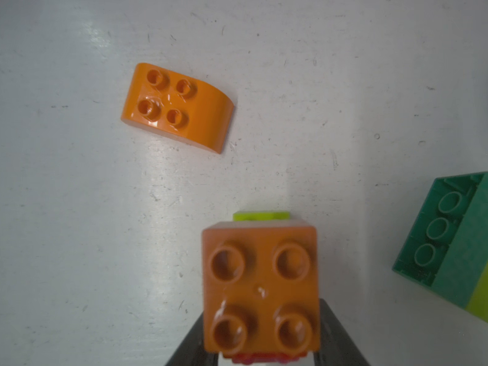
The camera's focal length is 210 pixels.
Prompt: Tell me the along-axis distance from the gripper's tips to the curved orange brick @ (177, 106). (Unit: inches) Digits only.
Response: 2.5

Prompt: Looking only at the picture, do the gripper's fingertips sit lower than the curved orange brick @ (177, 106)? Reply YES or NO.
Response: YES

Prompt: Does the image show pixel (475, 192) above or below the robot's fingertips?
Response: above

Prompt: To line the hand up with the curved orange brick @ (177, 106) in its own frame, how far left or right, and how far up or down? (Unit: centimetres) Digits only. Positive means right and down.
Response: (-4.6, -7.6)

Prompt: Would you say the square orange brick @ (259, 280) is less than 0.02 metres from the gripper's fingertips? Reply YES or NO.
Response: NO

